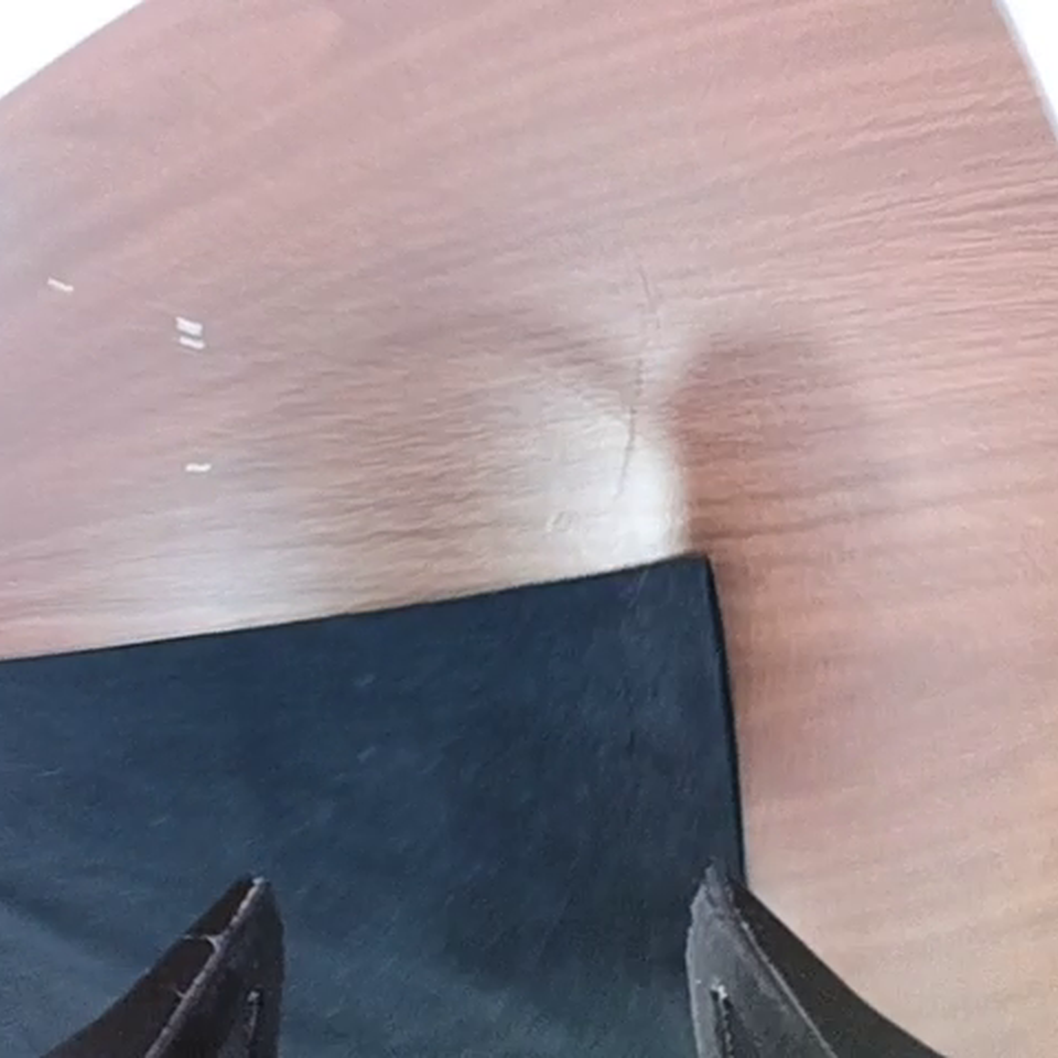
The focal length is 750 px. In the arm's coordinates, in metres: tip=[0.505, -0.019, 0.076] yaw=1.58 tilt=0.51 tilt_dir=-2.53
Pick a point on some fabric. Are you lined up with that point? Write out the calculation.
Fabric: at (479, 792)
Spot straight below the gripper: (576, 775)
Error right in the picture: about -0.022 m
Error up in the picture: about -0.006 m
Picture right, in the arm's axes = (cos(yaw), sin(yaw)) = (cos(1.58), sin(1.58)) = (-0.009, 1.000)
Picture up, in the arm's axes = (-sin(yaw), cos(yaw)) = (-1.000, -0.009)
Move = error right * picture right + error up * picture up = -0.022 * (-0.009, 1.000) + (-0.006) * (-1.000, -0.009) = (0.006, -0.022) m
Goal = tip + move = (0.505, -0.019) + (0.006, -0.022) = (0.511, -0.041) m
Length of the move = sqrt(0.006^2 + (-0.022)^2) = 0.023 m
Lined up (within 0.02 m)? 0.023 >= 0.02, so no
